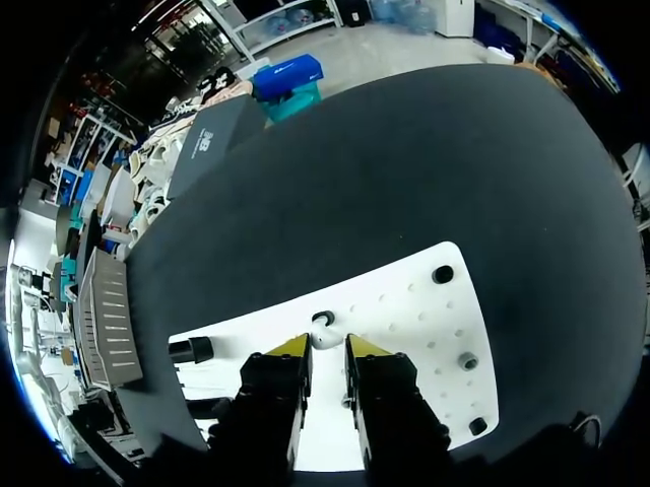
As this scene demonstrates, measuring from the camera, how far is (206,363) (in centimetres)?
16.1

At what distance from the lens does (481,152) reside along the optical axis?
13.3 cm

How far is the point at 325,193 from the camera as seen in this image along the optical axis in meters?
0.165

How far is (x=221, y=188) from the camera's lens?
0.204m

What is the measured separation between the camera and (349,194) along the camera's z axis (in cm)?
15.9

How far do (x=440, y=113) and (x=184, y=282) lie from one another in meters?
0.317

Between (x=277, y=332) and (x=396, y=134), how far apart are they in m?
0.188

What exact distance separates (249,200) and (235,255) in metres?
0.053

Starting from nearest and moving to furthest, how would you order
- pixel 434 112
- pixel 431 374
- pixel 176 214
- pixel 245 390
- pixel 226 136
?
pixel 245 390 → pixel 431 374 → pixel 434 112 → pixel 176 214 → pixel 226 136

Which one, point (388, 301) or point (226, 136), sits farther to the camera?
point (226, 136)

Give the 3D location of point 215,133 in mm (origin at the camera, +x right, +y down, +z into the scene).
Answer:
(-296, -318, 436)

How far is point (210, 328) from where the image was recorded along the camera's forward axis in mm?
166

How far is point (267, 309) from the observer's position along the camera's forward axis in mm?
152

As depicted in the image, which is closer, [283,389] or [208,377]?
[283,389]

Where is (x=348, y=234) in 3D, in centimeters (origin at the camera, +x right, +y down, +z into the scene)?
(1.4, -1.4, 15.4)

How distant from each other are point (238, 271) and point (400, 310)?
0.136 meters

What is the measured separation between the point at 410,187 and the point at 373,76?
5.187ft

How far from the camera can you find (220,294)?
17.8 cm

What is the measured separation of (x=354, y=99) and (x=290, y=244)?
16.3 centimetres

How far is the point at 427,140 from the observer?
0.149 metres

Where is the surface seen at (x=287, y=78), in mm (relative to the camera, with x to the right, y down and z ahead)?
(-200, -849, 757)

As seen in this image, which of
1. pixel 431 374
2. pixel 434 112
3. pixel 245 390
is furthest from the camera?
pixel 434 112

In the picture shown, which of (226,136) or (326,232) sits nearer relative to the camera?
(326,232)
